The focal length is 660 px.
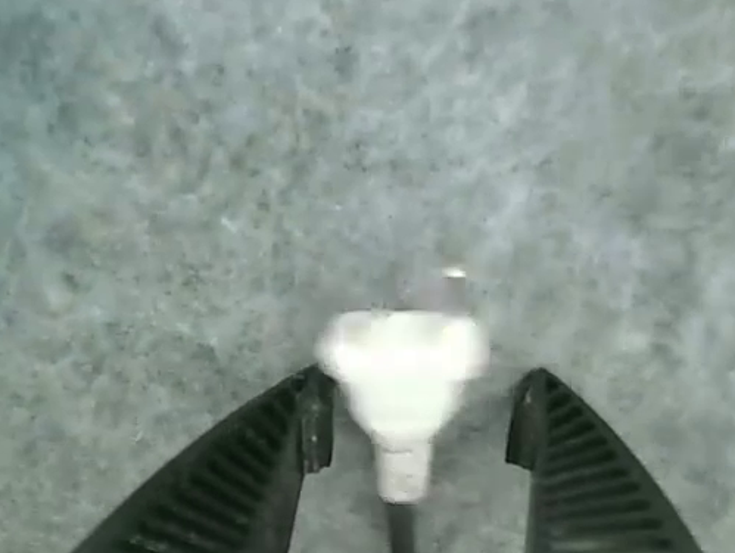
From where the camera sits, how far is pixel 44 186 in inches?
4.23

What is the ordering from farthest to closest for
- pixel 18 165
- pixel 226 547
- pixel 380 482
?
pixel 380 482
pixel 18 165
pixel 226 547

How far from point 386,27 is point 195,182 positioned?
0.038 meters

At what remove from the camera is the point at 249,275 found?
11.3cm

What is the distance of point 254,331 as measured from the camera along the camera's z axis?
0.387ft

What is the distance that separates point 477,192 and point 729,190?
0.040 metres

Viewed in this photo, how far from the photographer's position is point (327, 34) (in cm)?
9.7

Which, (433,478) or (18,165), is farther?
(433,478)

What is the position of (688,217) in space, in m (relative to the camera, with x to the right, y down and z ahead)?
(0.052, -0.010, 0.107)

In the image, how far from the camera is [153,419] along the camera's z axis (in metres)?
0.127

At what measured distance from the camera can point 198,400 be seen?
0.125 meters

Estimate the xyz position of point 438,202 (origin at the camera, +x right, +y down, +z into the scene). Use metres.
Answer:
(0.011, -0.012, 0.107)

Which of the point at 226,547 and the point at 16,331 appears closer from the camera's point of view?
the point at 226,547

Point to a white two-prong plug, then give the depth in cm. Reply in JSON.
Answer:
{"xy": [401, 356], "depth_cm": 10.5}

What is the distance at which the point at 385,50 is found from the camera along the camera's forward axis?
98 millimetres

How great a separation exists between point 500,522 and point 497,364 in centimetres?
3.8

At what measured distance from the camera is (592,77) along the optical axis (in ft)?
0.323

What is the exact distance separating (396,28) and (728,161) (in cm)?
5.6
